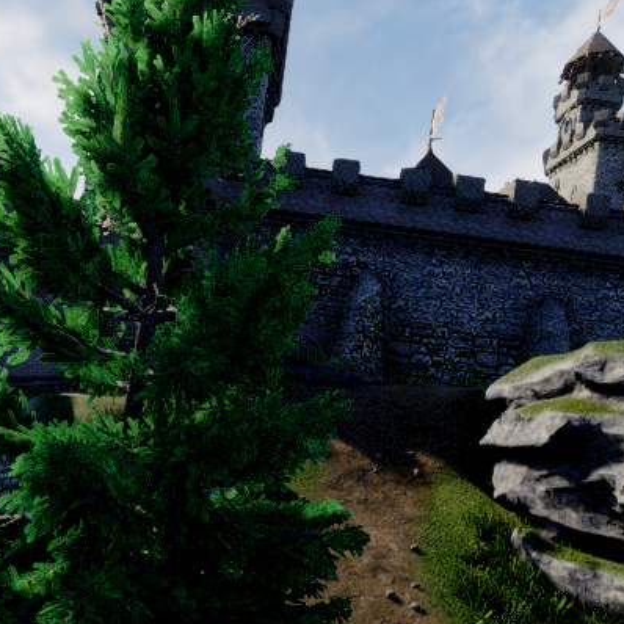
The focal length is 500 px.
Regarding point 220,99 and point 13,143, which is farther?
point 220,99

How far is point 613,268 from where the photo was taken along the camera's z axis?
31119 millimetres

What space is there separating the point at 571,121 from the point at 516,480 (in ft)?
250

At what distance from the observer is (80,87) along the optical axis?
4313 millimetres

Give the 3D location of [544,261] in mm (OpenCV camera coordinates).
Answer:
(12944, -2623, 30656)

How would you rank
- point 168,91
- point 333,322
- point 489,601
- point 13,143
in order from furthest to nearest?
point 333,322 → point 489,601 → point 168,91 → point 13,143

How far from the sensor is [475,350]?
96.7ft

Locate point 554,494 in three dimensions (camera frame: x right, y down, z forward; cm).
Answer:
(557, 431, 1193)

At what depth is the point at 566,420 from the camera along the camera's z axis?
1167 centimetres

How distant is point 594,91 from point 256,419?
86.0 metres

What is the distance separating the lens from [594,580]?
35.4 feet

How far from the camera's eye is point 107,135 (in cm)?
411

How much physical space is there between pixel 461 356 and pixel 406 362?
3131 millimetres

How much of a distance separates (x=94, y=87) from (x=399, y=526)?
12.6m

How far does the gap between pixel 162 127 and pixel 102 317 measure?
2.65m

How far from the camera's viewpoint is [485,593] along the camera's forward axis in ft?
36.9

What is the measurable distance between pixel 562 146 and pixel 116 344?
6723 cm

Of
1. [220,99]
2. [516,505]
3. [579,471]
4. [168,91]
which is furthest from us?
[516,505]

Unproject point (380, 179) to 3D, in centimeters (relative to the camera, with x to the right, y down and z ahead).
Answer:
(358, -711, 2951)

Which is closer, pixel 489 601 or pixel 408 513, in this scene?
pixel 489 601

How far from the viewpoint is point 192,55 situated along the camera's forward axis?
460cm

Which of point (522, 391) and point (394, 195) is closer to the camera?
point (522, 391)

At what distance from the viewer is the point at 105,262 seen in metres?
4.51
